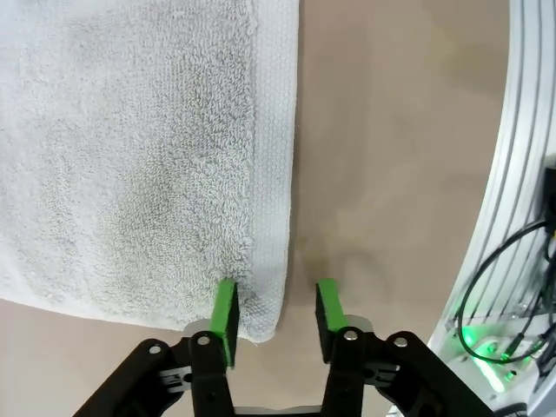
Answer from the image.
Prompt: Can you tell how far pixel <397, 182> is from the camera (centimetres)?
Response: 13.7 centimeters

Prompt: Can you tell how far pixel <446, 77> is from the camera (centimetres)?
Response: 11.7 centimeters

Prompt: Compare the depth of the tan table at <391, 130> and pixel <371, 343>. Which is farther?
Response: The tan table at <391, 130>

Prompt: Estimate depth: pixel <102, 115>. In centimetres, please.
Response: 12.4 centimeters

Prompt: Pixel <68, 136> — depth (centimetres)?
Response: 12.6 centimeters

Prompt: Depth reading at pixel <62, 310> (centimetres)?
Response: 17.0 centimeters

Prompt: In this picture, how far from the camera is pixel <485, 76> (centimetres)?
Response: 11.5 centimeters

